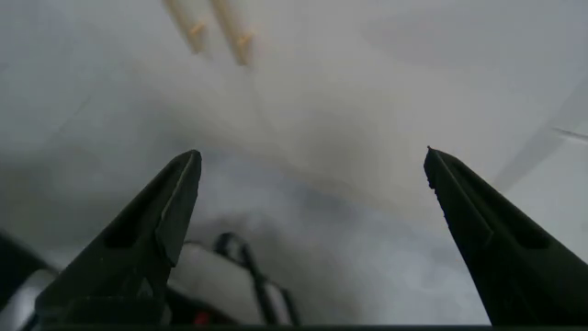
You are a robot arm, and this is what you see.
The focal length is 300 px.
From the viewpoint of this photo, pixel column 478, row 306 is 722 millimeters away.
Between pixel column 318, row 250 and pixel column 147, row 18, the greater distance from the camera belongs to pixel column 318, row 250.
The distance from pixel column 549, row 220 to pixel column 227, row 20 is 577 millimeters.
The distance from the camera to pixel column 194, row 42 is 478 millimeters.
